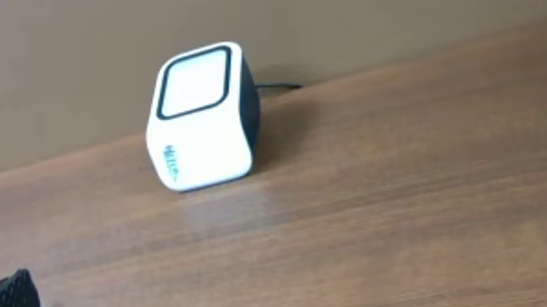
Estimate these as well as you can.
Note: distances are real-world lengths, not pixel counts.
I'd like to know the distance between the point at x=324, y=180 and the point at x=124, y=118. The distance is about 31.0 cm.
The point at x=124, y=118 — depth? 69.5 cm or so.
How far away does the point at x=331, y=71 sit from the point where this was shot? About 63.2 cm from the camera.
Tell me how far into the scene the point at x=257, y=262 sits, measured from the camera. Estimated at 42.3 cm.
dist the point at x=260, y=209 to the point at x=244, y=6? About 23.4 cm.
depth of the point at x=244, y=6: Roughly 60.2 cm from the viewpoint.
